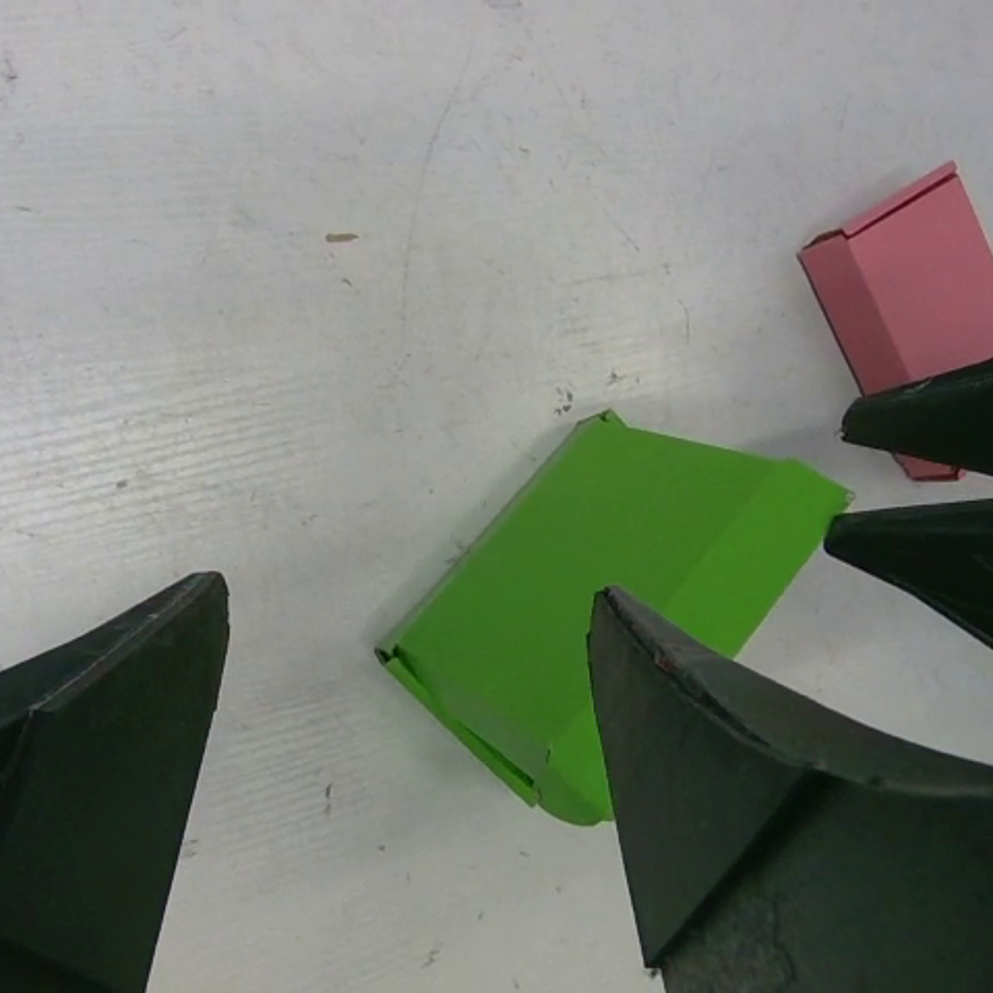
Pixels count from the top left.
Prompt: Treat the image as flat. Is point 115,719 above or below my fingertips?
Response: Point 115,719 appears below the fingertips in the image.

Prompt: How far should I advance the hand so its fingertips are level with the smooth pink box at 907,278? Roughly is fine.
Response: 236 millimetres or so.

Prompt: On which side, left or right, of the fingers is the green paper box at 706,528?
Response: The green paper box at 706,528? right.

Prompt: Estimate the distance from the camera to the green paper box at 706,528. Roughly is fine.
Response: It's 242 millimetres away.

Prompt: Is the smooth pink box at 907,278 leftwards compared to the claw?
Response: No

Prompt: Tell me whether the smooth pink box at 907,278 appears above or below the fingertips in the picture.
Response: In the picture, the smooth pink box at 907,278 is above the fingertips.

